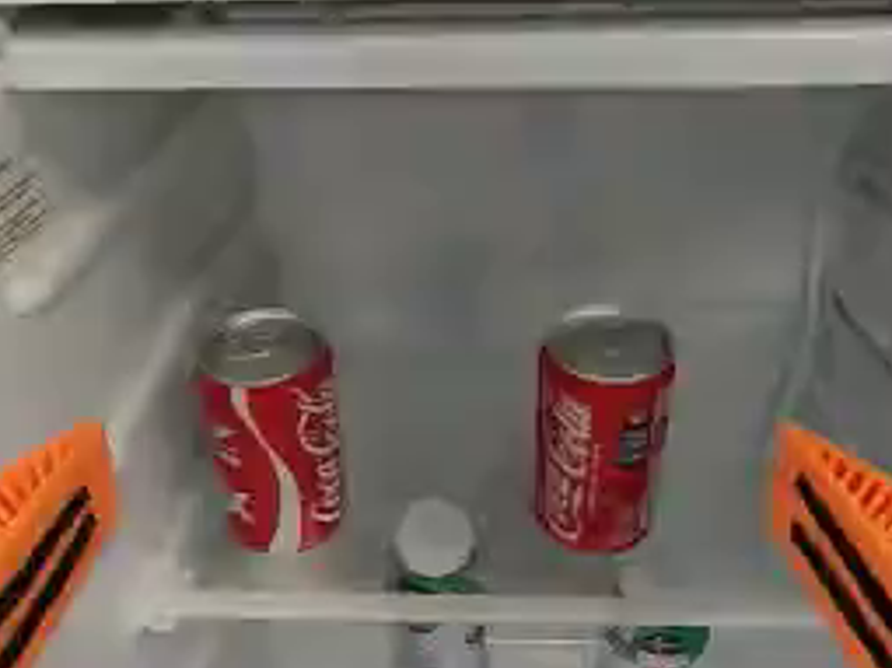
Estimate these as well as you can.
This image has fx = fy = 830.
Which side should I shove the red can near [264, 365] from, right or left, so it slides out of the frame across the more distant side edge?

left

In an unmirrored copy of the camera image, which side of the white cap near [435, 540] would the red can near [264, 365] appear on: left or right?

left

